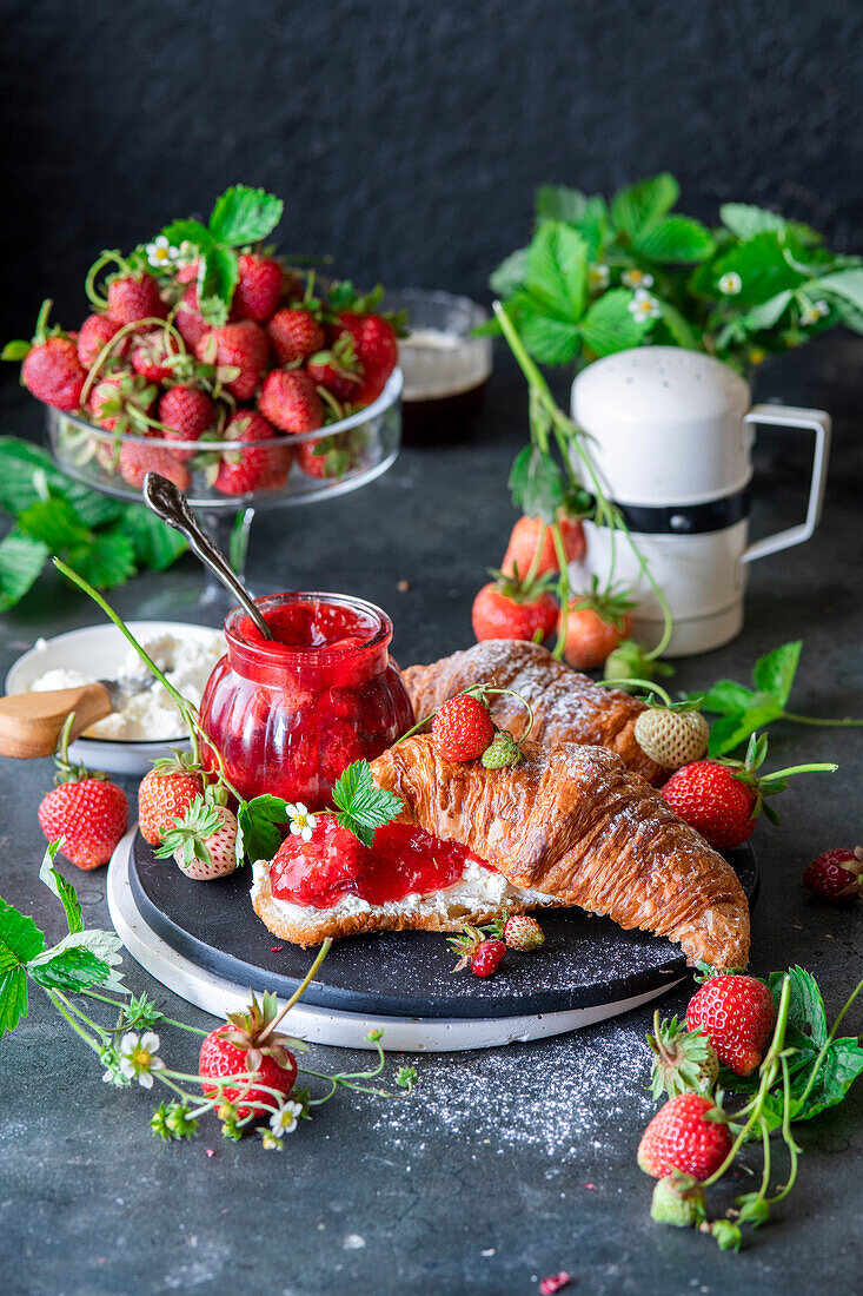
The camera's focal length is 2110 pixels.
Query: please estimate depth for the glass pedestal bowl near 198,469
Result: Roughly 957mm.
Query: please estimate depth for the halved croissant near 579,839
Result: Roughly 756mm.
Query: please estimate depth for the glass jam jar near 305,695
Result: Roughly 793mm.
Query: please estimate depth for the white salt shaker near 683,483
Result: Roughly 986mm.
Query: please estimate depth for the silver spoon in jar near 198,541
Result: Roughly 820mm.
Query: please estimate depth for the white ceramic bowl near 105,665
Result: Roughly 965mm.
